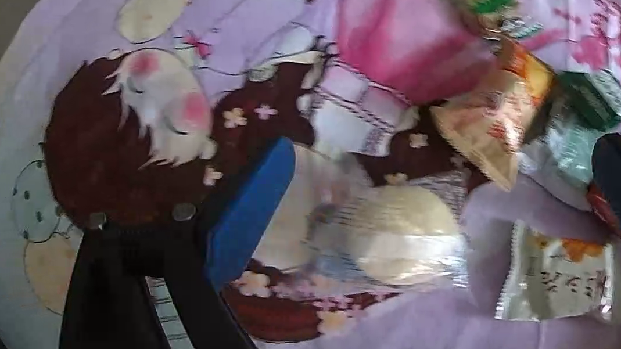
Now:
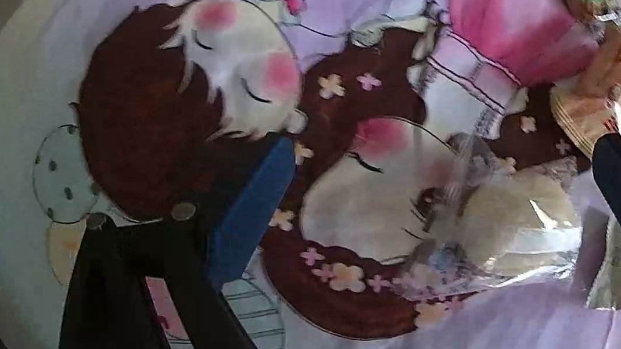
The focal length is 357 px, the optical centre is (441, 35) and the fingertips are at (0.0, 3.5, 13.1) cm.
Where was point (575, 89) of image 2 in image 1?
[460, 102]
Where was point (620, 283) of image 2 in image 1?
[537, 293]
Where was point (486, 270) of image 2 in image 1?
[376, 279]
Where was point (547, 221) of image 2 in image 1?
[412, 229]
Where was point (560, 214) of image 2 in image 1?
[430, 222]
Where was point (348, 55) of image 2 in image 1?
[248, 90]
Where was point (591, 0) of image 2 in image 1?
[483, 14]
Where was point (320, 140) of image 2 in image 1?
[227, 164]
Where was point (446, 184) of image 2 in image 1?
[335, 200]
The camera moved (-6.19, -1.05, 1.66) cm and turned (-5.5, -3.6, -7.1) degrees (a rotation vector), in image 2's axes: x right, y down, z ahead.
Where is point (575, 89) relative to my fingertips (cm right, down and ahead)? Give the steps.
Match in image 1: (460, 102)
Lens distortion: too large to triangulate
Estimated depth ≈ 21.4 cm
Right of the camera ≈ 8.5 cm
Down from the camera ≈ 3.5 cm
Offset = (right, down, depth) - fingertips = (8.5, 3.5, 21.4) - (0.0, 3.5, 13.1) = (8.5, 0.0, 8.3) cm
Would the fingertips close on that exact spot? no
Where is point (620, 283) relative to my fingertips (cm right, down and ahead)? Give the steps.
Match in image 1: (537, 293)
Lens distortion: too large to triangulate
Estimated depth ≈ 16.1 cm
Right of the camera ≈ 11.1 cm
Down from the camera ≈ 15.4 cm
Offset = (right, down, depth) - fingertips = (11.1, 15.4, 16.1) - (0.0, 3.5, 13.1) = (11.1, 11.9, 3.0) cm
Would the fingertips close on that exact spot? no
